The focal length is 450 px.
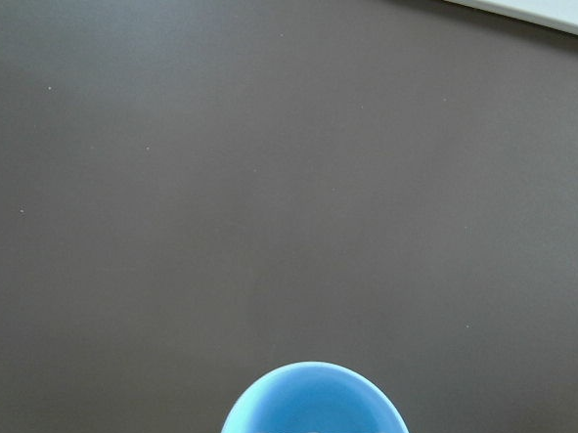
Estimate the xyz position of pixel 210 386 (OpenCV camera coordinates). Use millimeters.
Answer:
(-46, 101, 267)

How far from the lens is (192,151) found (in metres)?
0.330

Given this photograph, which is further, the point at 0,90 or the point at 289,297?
the point at 0,90

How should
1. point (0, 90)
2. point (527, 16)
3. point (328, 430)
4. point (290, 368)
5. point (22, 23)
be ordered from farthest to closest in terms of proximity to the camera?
point (22, 23) → point (0, 90) → point (527, 16) → point (328, 430) → point (290, 368)

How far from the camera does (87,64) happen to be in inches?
14.65

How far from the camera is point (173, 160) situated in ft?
1.078

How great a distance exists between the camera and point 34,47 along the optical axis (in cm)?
38.7

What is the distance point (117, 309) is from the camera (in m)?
0.291

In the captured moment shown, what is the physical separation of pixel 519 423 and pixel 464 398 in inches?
1.19

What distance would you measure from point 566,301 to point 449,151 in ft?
0.379

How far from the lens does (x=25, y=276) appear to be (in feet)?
1.008

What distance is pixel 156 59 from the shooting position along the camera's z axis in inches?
14.43

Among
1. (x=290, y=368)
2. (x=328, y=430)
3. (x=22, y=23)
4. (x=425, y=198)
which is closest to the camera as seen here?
(x=290, y=368)

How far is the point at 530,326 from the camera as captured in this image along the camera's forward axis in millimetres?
260

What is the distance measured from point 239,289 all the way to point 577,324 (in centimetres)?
19.9

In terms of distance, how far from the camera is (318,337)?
0.888 feet

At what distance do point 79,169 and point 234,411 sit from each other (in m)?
0.229

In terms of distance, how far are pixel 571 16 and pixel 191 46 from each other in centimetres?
29.0

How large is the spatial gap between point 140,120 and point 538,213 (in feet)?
0.937

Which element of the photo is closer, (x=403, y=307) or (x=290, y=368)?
(x=290, y=368)

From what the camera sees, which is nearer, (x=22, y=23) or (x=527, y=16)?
(x=527, y=16)

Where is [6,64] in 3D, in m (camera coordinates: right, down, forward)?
(-0.241, -0.129, 0.383)

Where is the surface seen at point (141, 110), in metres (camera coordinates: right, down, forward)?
(-0.114, -0.082, 0.348)
